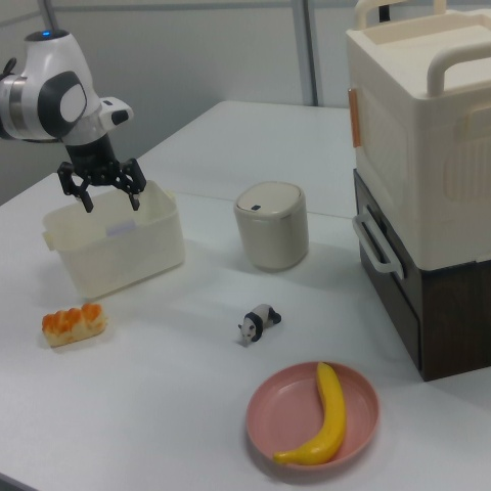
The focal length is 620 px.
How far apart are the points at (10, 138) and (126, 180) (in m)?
0.240
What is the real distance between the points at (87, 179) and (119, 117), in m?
0.135
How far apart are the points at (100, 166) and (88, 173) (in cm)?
4.7
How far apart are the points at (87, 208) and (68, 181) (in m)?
0.067
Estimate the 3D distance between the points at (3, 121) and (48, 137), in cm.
6.6
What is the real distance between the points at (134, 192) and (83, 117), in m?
0.183
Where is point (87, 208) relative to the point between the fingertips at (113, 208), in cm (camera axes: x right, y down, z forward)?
-4.6, 0.1, -1.1
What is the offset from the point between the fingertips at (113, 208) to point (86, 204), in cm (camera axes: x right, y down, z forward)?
-4.6, -0.7, -1.6
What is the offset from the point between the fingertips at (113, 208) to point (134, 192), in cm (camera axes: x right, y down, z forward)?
5.1, -2.6, -3.8
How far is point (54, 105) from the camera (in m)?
0.915
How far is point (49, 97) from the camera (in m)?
0.911
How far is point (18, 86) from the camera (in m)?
0.914
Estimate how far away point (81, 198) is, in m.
1.178
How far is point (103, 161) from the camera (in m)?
1.094
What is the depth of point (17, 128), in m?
0.927
